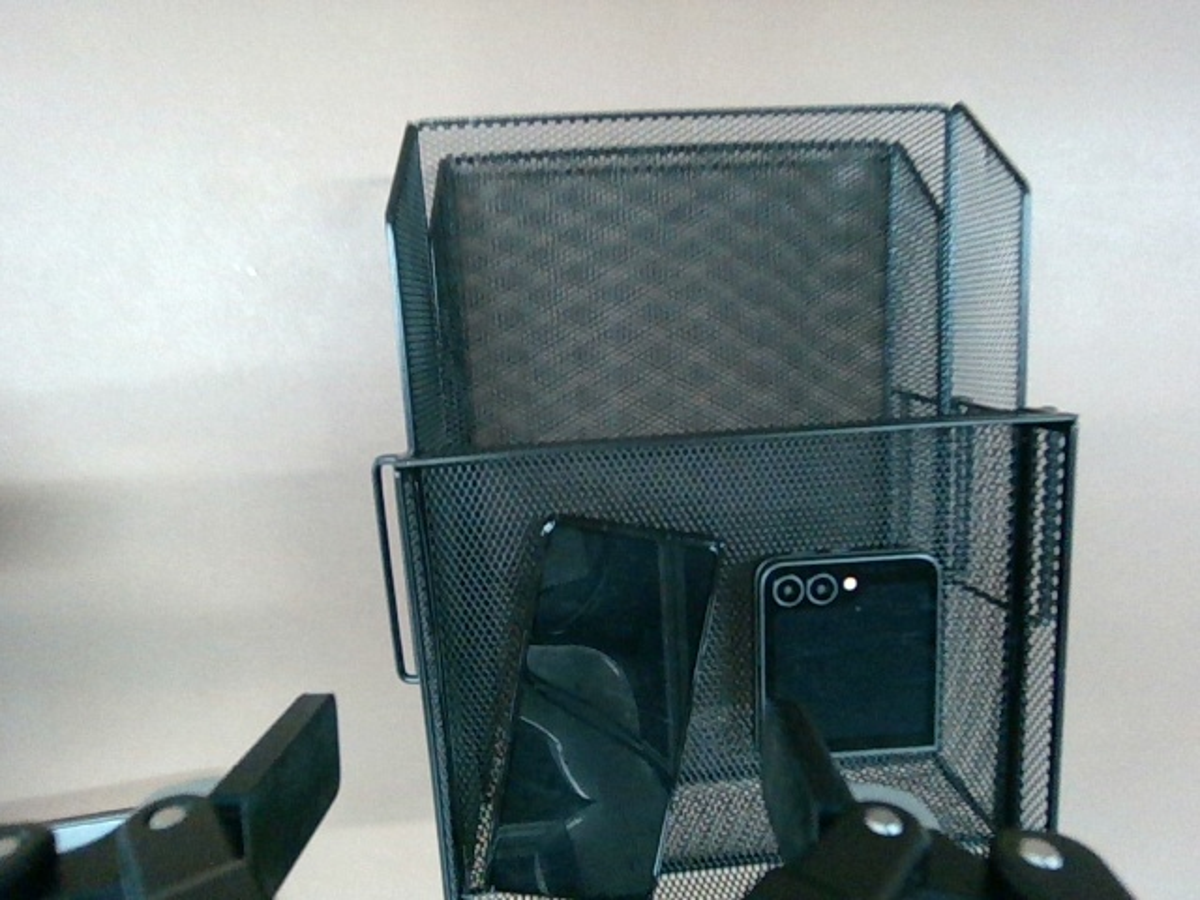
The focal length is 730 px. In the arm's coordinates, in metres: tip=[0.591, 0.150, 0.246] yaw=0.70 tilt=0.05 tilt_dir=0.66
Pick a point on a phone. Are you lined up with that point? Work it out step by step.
Phone: at (623, 600)
Spot straight below the gripper: (558, 574)
Offset right in the picture ≈ 0.024 m
Offset up in the picture ≈ -0.011 m
Picture right, in the arm's axes = (cos(yaw), sin(yaw)) = (cos(0.70), sin(0.70)) = (0.765, 0.644)
Picture up, in the arm's axes = (-sin(yaw), cos(yaw)) = (-0.644, 0.765)
Move = offset right * picture right + offset up * picture up = 0.024 * (0.765, 0.644) + (-0.011) * (-0.644, 0.765) = (0.025, 0.007) m
New position = tip + move = (0.591, 0.150) + (0.025, 0.007) = (0.616, 0.157) m
Length of the move = sqrt(0.025^2 + 0.007^2) = 0.026 m
Lined up (within 0.02 m)? 0.026 >= 0.02, so no
